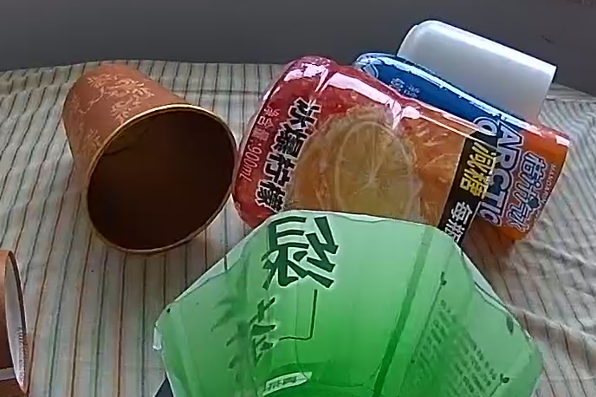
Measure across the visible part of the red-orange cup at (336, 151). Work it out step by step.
Actual size ≈ 9.8 cm
Edges: (245, 133), (489, 182)
Apparent size = √((489 − 245)² + (182 − 133)²) = 249 px
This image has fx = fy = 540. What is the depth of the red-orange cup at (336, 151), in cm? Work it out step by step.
Distance from the camera = focal length × actual size / apparent size = 540 × 9.8 / 249 = 21.3 cm
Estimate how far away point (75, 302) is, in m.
0.21
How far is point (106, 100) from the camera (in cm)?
21.6
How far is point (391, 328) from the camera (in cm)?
11.7
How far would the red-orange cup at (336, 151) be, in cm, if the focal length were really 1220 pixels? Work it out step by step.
Distance from the camera = focal length × actual size / apparent size = 1220 × 9.8 / 249 = 48.0 cm
